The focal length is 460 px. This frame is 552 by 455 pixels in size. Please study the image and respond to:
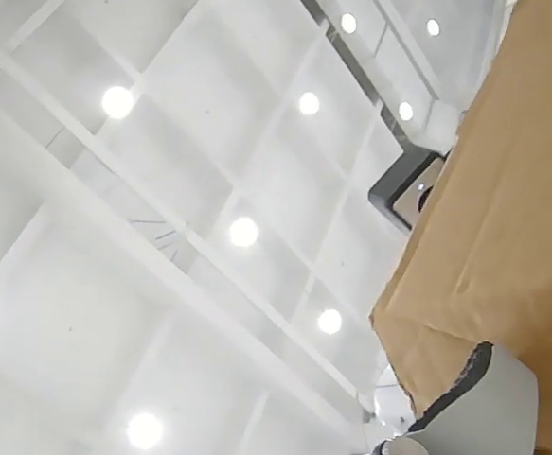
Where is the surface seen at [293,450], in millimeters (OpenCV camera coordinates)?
(151, 2511, 4916)

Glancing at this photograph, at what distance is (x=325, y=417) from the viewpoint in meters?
5.171

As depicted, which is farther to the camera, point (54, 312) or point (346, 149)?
point (346, 149)

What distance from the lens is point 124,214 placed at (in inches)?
178.61

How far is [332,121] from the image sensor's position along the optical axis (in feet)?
21.012

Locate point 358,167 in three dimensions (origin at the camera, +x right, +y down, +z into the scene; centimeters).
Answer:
(92.4, -72.0, 639.5)

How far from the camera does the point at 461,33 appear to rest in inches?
308.77

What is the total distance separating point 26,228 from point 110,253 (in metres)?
0.829

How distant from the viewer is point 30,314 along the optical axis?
12.668 feet

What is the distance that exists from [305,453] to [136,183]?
11.575ft

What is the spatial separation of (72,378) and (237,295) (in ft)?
6.432

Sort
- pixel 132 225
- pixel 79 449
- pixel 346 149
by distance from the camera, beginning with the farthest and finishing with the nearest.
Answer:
1. pixel 346 149
2. pixel 132 225
3. pixel 79 449

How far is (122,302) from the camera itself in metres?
4.352

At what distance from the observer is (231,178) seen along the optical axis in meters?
5.268

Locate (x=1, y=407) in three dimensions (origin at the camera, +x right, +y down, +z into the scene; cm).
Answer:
(-253.0, 160.5, 353.1)

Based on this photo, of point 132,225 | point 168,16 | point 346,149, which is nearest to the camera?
point 132,225

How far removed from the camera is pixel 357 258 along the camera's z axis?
19.993 feet

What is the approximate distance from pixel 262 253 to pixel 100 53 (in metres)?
2.703

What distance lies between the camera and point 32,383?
371.1 cm

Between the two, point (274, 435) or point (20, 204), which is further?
point (274, 435)

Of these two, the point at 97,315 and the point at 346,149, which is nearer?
the point at 97,315

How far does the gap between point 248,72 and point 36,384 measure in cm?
420.7

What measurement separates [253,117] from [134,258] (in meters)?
2.277
